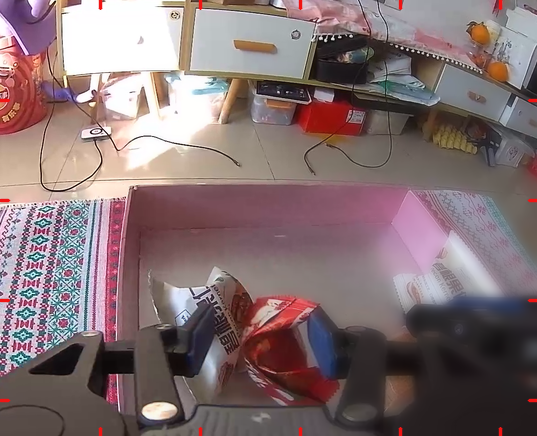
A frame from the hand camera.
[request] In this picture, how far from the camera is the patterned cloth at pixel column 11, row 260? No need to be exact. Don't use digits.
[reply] twenty-one centimetres
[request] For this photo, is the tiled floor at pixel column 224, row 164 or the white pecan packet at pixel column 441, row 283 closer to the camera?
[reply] the white pecan packet
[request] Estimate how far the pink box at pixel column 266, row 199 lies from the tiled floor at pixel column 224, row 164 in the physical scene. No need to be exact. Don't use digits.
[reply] seventy-one centimetres
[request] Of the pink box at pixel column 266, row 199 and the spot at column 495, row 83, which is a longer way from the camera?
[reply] the spot at column 495, row 83
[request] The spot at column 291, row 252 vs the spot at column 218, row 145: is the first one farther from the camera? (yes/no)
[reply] no
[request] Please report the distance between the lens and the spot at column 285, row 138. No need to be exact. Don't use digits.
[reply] one hundred thirteen centimetres
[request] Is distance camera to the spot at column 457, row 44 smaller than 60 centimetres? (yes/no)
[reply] no
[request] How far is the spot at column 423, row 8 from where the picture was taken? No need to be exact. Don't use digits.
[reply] one hundred sixteen centimetres
